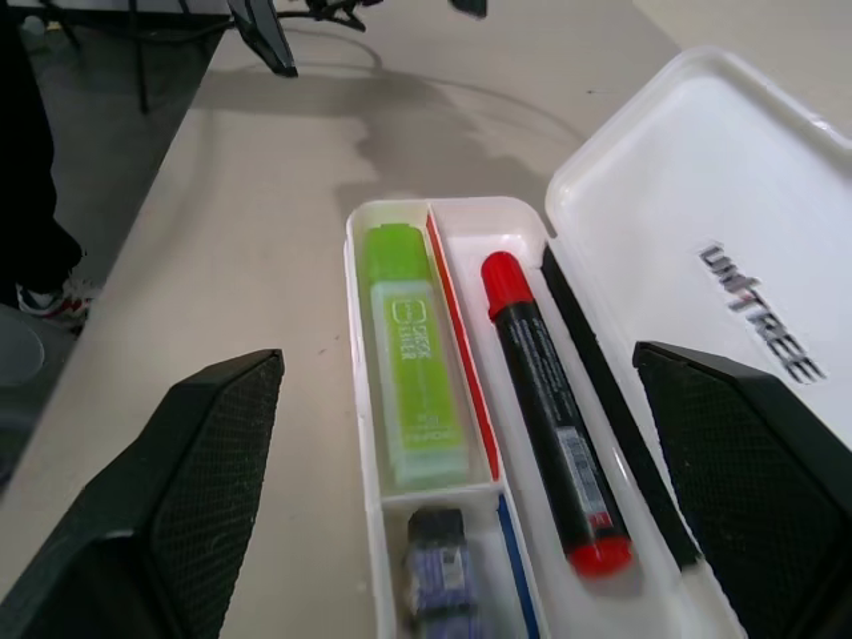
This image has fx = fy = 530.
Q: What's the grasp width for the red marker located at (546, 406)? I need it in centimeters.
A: 1.8 cm
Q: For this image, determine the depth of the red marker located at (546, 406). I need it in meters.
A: 0.176 m
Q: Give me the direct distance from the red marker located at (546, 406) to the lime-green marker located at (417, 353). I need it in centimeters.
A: 4.9 cm
